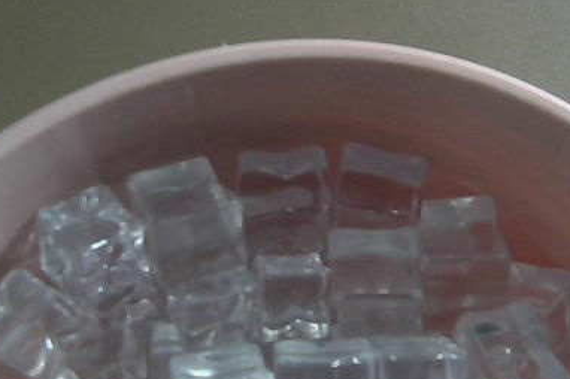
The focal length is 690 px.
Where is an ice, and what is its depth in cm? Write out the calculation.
Location: (382, 182)
Opposite edges: (337, 183), (422, 195)
Size in the image = √((422 - 337)² + (195 - 183)²) = 86 px
True size ≈ 2.2 cm
Depth = focal length · true size / size in the image = 690 · 2.2 / 86 = 17.7 cm
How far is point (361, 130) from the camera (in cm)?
16.8
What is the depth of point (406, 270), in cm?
17.4
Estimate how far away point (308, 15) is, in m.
0.224
